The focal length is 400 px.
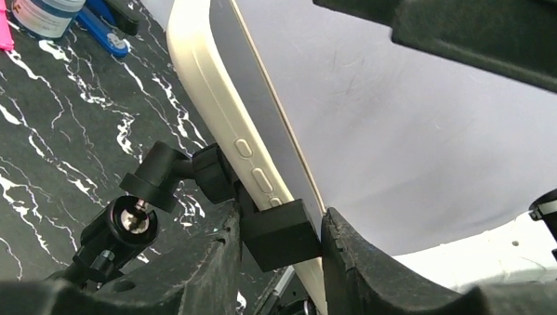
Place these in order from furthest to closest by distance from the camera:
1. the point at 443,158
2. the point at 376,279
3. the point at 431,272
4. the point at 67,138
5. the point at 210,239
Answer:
the point at 443,158
the point at 67,138
the point at 431,272
the point at 210,239
the point at 376,279

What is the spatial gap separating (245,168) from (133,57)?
1.828ft

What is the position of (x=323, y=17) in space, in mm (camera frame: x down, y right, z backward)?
(-222, 71, -641)

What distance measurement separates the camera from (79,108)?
487mm

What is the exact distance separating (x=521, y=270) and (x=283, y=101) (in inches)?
17.74

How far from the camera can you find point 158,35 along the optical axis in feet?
2.27

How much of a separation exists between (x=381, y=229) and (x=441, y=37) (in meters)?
0.66

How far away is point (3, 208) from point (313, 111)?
0.47 meters

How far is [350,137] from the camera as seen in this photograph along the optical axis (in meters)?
0.69

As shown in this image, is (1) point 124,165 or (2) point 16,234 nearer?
(2) point 16,234

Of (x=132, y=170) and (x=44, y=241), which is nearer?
(x=44, y=241)

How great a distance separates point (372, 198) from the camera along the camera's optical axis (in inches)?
28.28

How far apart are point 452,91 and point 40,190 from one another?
560 mm

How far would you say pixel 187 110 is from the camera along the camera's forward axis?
63.4 cm

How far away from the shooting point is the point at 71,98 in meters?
0.49

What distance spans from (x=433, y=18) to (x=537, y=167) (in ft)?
2.01

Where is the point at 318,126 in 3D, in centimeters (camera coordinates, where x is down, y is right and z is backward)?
(-5.3, 7.0, -70.6)

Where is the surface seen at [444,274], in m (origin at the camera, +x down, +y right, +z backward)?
(0.121, 0.171, -0.408)

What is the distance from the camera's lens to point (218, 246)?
0.10 m

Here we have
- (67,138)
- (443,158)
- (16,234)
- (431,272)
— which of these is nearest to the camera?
(16,234)

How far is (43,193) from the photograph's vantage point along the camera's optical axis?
39.7cm

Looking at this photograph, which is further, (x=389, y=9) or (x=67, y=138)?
(x=67, y=138)

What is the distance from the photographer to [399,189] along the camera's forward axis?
695 millimetres
